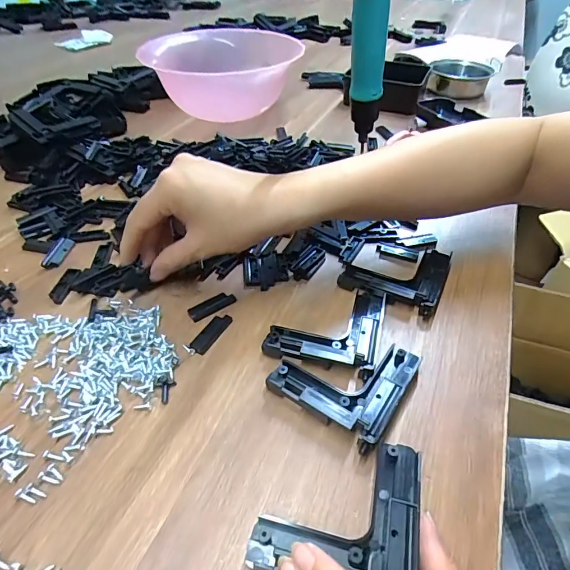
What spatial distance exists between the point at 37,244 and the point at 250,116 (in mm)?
316

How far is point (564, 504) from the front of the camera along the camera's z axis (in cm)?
31.6

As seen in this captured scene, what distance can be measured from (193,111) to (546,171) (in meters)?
0.422

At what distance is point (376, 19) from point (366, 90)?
60 mm

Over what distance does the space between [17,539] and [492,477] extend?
24.1 centimetres

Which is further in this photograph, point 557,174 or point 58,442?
point 557,174

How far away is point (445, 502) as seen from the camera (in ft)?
0.679

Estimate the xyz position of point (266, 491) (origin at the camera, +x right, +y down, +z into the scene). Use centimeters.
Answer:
(-1.0, 10.8, 21.2)

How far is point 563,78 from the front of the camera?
1.154 metres

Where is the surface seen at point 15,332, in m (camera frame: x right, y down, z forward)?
(-0.188, 0.033, 0.283)

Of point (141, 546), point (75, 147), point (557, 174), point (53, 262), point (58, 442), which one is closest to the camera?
point (141, 546)

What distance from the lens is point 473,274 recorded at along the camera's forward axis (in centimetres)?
33.3

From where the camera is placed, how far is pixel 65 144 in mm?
454

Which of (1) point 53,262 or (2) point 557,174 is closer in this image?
(2) point 557,174

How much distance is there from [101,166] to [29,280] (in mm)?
167

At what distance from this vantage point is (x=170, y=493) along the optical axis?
8.22 inches

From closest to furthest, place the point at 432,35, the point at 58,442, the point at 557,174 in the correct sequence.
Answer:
the point at 58,442
the point at 557,174
the point at 432,35

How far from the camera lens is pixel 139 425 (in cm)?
23.7

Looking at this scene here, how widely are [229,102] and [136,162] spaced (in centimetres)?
14.4

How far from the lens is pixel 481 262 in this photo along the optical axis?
348 mm

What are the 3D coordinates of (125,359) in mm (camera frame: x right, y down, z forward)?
(-104, 49, 264)

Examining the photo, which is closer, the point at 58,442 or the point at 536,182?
the point at 58,442

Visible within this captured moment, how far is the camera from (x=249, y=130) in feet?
1.863
